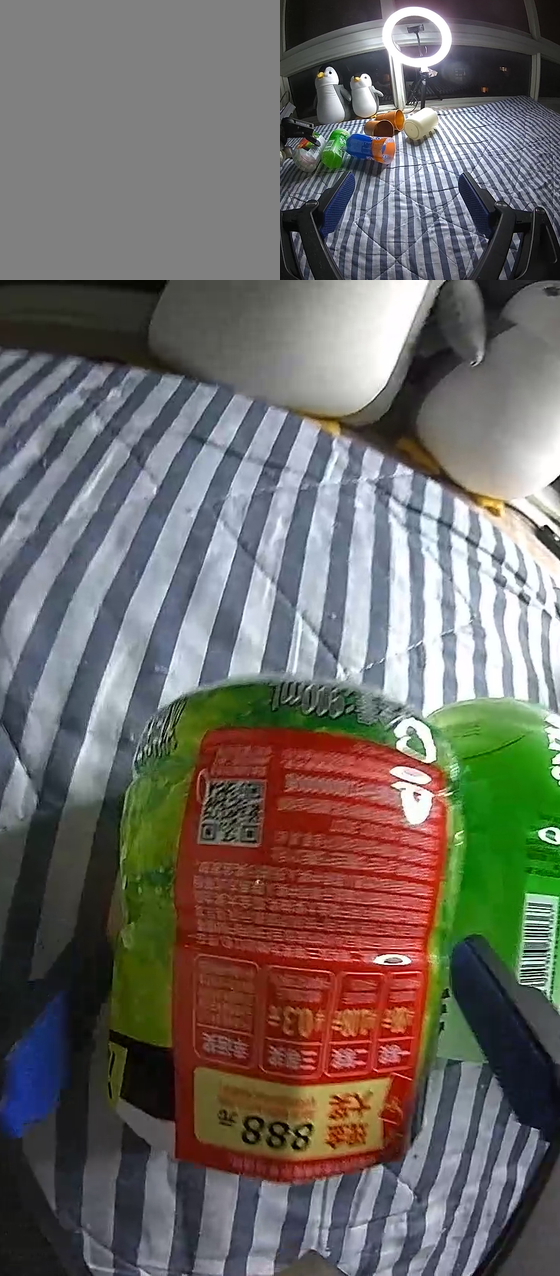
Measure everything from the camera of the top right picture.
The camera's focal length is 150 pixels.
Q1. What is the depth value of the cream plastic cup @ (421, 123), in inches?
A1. 17.1 in

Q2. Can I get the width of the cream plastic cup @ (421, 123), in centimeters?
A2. 7.7 cm

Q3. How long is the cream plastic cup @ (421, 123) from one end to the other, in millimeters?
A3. 122 mm

